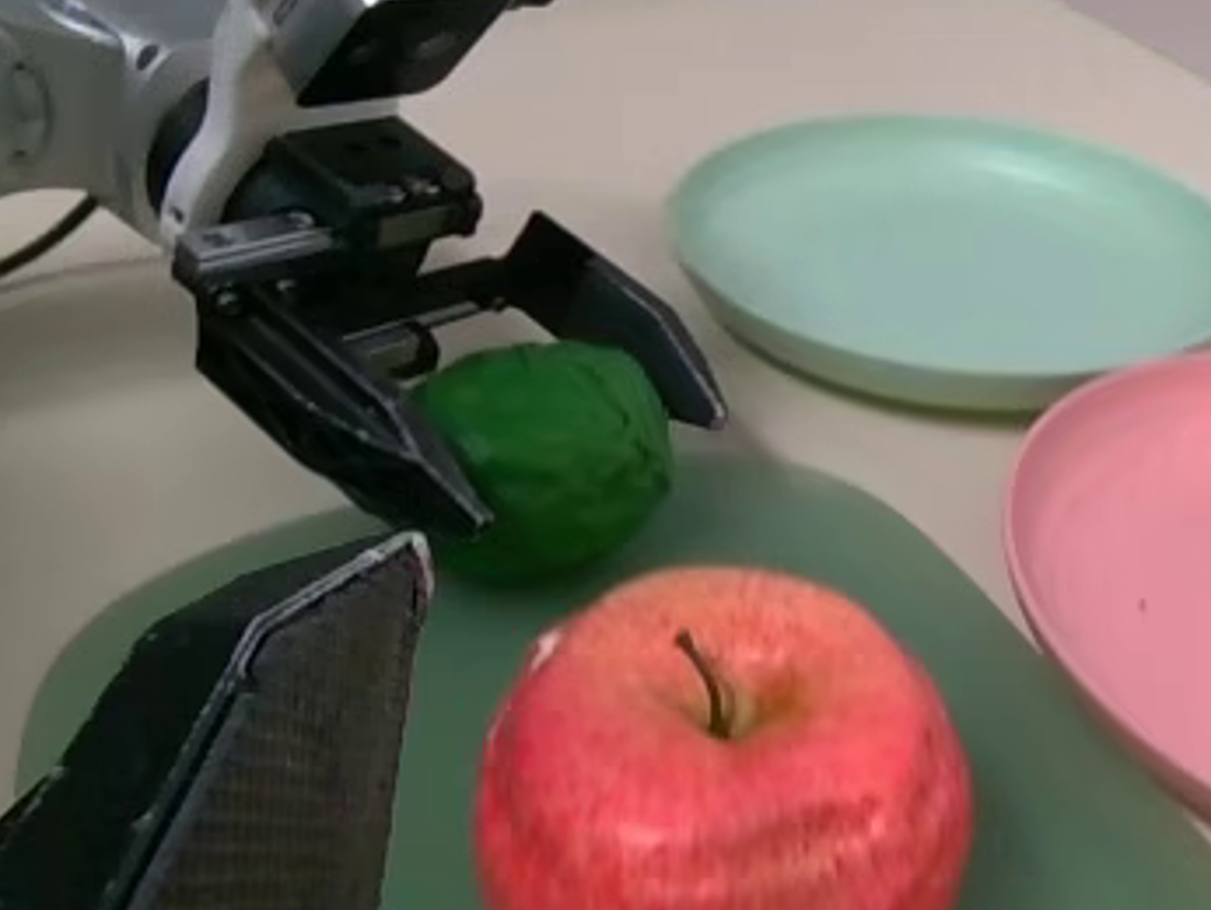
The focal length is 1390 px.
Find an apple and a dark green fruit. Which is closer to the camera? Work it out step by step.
Apple: pixel (726, 775), depth ≈ 19.7 cm
Dark green fruit: pixel (554, 425), depth ≈ 29.4 cm
Compare the depths: 19.7 < 29.4
Answer: apple
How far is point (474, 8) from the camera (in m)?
0.29
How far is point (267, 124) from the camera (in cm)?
30.1
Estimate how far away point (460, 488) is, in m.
0.27
